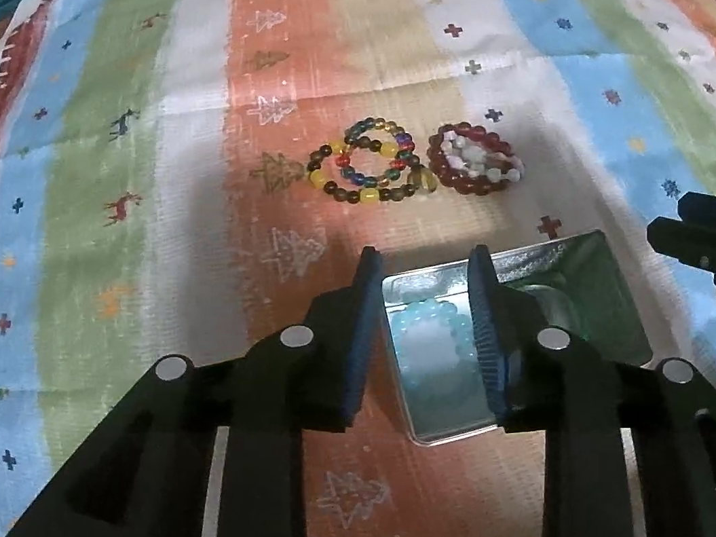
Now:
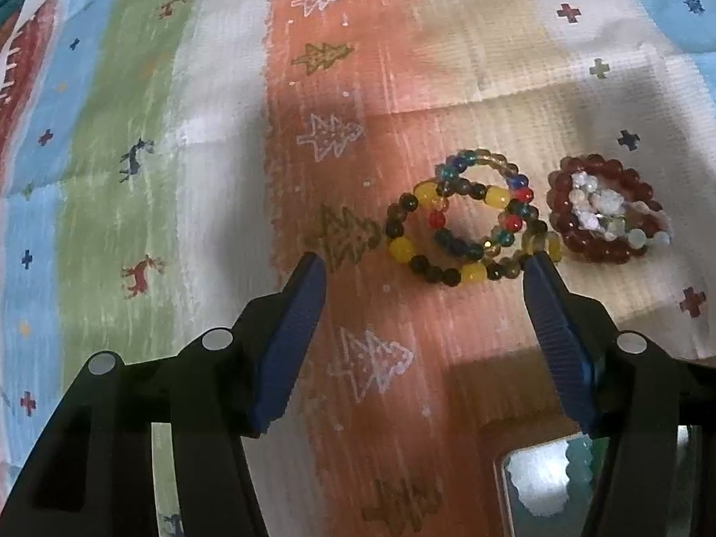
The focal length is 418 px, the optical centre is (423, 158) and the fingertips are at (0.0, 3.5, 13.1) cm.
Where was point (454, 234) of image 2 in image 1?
[356, 170]
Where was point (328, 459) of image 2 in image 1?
[257, 327]
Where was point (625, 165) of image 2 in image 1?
[488, 130]
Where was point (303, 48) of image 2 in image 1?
[254, 54]
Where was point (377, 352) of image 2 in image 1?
[297, 245]
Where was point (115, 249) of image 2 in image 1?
[99, 190]
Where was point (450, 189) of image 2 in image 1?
[355, 144]
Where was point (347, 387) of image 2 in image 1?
[274, 271]
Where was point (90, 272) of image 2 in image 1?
[76, 209]
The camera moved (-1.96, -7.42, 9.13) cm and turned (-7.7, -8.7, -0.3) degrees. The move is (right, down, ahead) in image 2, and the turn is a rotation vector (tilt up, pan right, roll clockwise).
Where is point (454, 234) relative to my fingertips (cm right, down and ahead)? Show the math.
In image 1: (356, 170)
Lens distortion: small
With the camera's turn undone = (356, 170) rotated by (7.7, 8.7, 0.3) degrees = (420, 114)
Parallax in y = 114 - 234 = -120 px
Pixels from centre = 114 - 158 = -44 px
Depth = (focal length × move down - pixels from centre × move ahead) / parallax = (418 × (-7.42) - (-44) × 9.13) / (-120) = (-3101.56 - (-401.72)) / (-120) = -2699.84 / (-120) = 22.5 cm
Right of the camera = (x - centre x) × depth / focal length = (454 - 423) × 22.5 / 418 = 1.7 cm
Down from the camera = (y - centre y) × depth / focal length = (234 - 158) × 22.5 / 418 = 4.1 cm
From the fingertips = (right, down, depth) - fingertips = (1.7, 4.1, 22.5) - (0.0, 3.5, 13.1) = (1.7, 0.6, 9.4) cm
Between the fingers? no
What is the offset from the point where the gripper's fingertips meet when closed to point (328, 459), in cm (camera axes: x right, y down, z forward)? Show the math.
In image 1: (257, 327)
Lens distortion: too large to triangulate
Estimated depth ≈ 16.2 cm
Right of the camera ≈ -4.7 cm
Down from the camera ≈ 14.8 cm
From the fingertips = (right, down, depth) - fingertips = (-4.7, 14.8, 16.2) - (0.0, 3.5, 13.1) = (-4.7, 11.3, 3.1) cm
Between the fingers? no
